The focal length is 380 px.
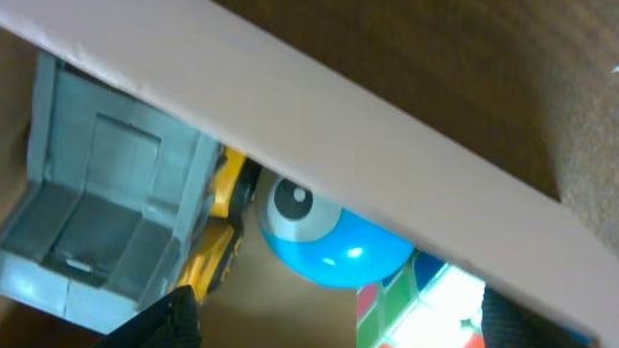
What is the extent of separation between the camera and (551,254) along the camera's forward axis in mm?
91

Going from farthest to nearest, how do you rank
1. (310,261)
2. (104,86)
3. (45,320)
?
(45,320)
(310,261)
(104,86)

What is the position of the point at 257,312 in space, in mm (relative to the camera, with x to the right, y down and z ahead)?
(-27, 71, 199)

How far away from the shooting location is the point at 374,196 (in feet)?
0.209

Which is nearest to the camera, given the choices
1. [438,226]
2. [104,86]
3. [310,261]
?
[438,226]

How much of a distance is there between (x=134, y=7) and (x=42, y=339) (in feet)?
0.620

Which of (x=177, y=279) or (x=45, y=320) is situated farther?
(x=45, y=320)

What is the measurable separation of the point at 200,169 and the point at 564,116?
13.8cm

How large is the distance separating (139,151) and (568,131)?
0.510 feet

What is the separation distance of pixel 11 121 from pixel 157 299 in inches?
2.46

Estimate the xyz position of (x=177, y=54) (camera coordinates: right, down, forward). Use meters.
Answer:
(-0.025, -0.023, 0.074)

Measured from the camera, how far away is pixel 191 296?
3.73 inches

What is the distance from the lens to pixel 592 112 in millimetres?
143

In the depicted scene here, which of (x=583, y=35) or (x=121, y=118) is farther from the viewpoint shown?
(x=583, y=35)

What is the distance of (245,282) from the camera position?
0.631 ft

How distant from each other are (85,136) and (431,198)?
0.291 feet

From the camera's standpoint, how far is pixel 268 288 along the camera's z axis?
0.192 m

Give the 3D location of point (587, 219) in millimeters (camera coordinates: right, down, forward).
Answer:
(122, 20, 160)

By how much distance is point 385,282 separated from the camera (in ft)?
0.458

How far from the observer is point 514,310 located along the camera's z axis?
2.84 inches

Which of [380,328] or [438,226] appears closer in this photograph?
[438,226]

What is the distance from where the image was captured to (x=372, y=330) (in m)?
0.133

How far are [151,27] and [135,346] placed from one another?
0.062 metres
